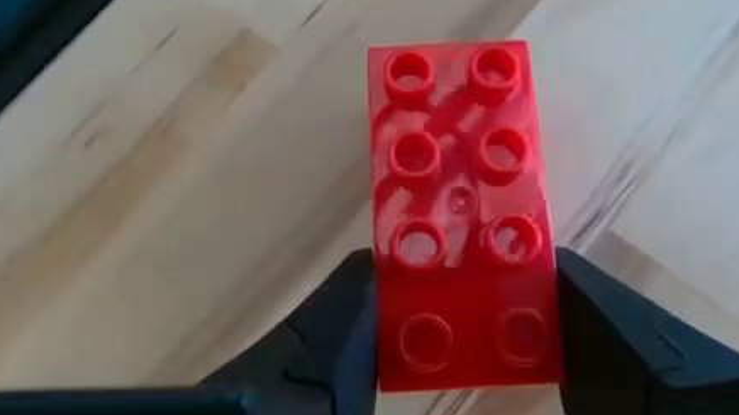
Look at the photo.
[INFO] Euclidean pixel [465, 187]–the red block located at [460, 221]: 6 millimetres
[INFO] shallower of the red block located at [460, 221] and pixel [266, 34]: the red block located at [460, 221]
[INFO] z offset pixel [194, 380] from pixel [424, 134]: 22 millimetres
[INFO] pixel [707, 214] z-depth: 106 millimetres
[INFO] d(pixel [704, 202], pixel [266, 34]): 107 millimetres
[INFO] pixel [146, 221] / pixel [194, 380] distance: 38 millimetres
